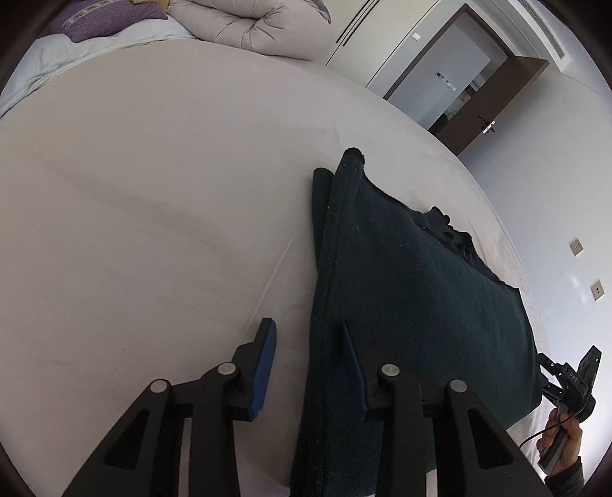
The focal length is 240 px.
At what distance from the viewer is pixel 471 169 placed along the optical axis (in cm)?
167.9

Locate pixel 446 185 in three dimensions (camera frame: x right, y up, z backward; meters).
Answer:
(0.358, 0.196, -0.485)

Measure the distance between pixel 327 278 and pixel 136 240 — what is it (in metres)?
0.120

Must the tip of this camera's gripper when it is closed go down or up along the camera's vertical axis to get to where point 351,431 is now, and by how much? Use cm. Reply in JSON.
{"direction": "down", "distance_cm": 6.0}

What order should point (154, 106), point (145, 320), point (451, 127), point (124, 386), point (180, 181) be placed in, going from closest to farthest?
point (124, 386) < point (145, 320) < point (180, 181) < point (154, 106) < point (451, 127)

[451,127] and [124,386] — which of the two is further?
[451,127]

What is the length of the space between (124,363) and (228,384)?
2.47 inches

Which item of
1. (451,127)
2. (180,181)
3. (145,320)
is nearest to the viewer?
(145,320)

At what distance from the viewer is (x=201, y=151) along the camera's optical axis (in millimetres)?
177

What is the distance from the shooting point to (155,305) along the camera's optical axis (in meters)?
0.102

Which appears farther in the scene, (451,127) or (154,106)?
(451,127)

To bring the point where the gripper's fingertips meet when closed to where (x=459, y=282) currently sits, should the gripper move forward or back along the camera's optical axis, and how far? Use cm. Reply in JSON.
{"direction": "forward", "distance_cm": 8.5}

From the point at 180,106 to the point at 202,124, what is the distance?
0.196 feet

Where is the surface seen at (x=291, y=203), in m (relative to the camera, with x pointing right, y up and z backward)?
(-0.011, 0.049, -0.187)

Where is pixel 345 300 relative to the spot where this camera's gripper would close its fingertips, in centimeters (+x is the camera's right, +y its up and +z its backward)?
(2.6, 1.1, -1.2)

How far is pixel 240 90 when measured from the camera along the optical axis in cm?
29.2

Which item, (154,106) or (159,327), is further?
(154,106)

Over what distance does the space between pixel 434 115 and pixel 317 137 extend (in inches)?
155.66

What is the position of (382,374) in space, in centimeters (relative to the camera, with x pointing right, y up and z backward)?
(2.8, -4.0, -7.4)

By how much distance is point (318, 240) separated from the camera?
0.172 metres

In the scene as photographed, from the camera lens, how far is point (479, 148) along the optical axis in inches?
63.44

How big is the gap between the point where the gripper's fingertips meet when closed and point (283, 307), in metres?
0.016

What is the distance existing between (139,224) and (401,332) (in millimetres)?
191

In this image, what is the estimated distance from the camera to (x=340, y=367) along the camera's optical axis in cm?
12.0

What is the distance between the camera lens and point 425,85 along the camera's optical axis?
7.404 ft

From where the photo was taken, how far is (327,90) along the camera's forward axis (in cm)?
52.3

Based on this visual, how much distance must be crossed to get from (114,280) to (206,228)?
67 mm
